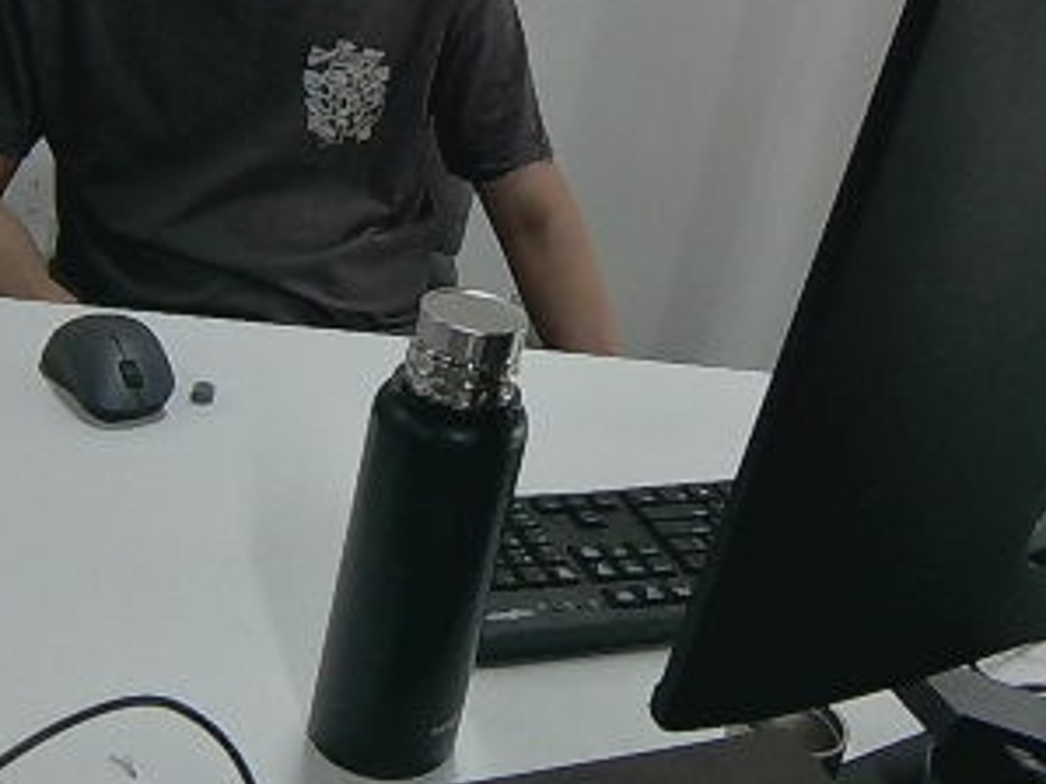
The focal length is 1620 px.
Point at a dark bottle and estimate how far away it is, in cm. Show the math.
Location: (446, 439)
Endpoints: (352, 519), (496, 548)
Size in pixels = √((496 − 352)² + (548 − 519)²) = 147 px
Physical size ≈ 6.5 cm
Distance from the camera = focal length × physical size / size in pixels = 1620 × 6.5 / 147 = 71.6 cm
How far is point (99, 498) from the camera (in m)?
0.916
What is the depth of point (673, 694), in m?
0.602
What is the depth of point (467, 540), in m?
0.716
